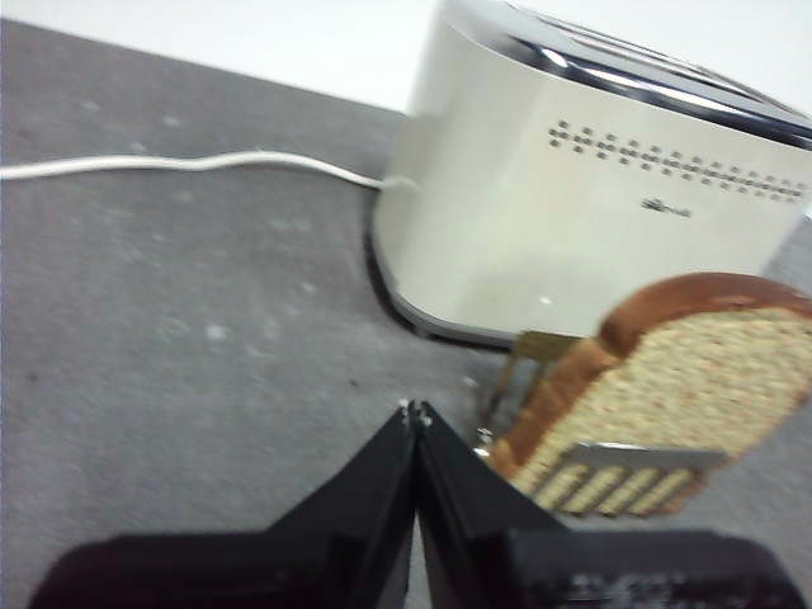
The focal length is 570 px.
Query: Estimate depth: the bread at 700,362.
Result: 20.7cm.
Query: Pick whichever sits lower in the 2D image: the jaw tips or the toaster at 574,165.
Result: The jaw tips.
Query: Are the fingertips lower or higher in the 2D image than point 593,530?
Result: Higher.
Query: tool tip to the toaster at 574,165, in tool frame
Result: Right by 7.9cm, up by 3.6cm and forward by 18.1cm.
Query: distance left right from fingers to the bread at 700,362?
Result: Right by 10.2cm.
